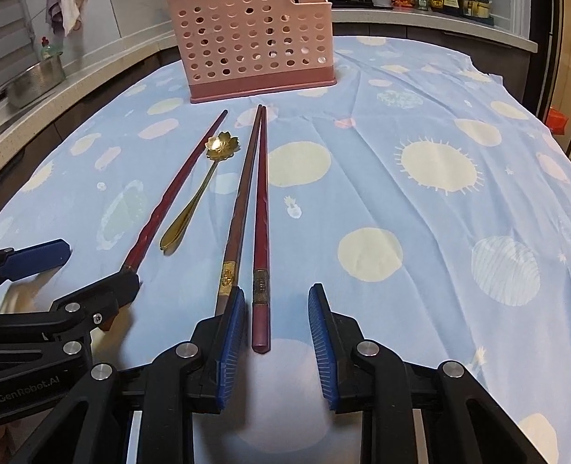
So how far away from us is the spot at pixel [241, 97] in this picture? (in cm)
31.0 cm
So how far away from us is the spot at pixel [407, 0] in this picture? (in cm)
82.9 cm
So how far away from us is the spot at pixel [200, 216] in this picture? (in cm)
17.2 cm
